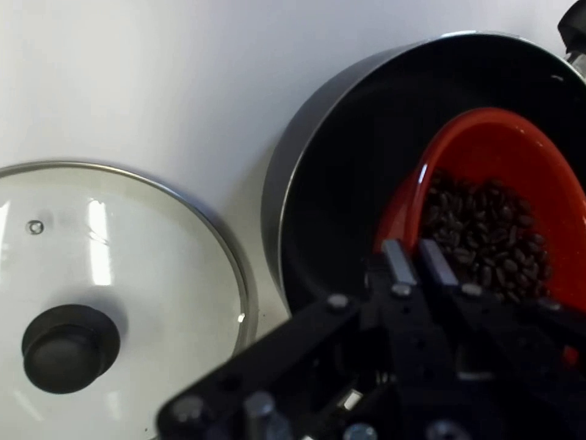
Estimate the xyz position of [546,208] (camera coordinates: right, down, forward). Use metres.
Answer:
(0.130, -0.006, 0.220)

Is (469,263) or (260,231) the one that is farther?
(260,231)

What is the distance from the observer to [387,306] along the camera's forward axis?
0.121 metres

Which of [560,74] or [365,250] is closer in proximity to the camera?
[560,74]

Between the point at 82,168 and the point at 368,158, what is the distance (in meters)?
0.211

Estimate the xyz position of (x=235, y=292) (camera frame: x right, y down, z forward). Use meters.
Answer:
(-0.046, 0.059, 0.367)

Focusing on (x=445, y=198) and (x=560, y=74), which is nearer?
(x=445, y=198)

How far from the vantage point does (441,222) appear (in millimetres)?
216

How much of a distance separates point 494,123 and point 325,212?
0.602 feet

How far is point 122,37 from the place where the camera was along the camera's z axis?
30.6 cm

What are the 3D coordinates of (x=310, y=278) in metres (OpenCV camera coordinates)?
(0.015, 0.048, 0.365)

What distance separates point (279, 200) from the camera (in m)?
0.252

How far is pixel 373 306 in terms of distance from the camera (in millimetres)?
125

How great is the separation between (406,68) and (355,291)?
0.615 ft

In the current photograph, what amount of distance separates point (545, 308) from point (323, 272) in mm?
263

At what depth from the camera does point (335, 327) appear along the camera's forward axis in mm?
111

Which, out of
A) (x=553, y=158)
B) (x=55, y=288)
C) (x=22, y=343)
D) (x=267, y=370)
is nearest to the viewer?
(x=267, y=370)

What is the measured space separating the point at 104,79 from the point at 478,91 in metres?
0.274

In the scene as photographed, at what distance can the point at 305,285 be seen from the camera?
357 millimetres

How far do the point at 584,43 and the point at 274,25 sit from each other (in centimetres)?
20.5

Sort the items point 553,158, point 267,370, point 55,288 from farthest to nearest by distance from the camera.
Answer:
point 55,288 > point 553,158 > point 267,370

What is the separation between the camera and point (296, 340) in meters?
0.107

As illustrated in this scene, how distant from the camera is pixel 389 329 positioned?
105 mm
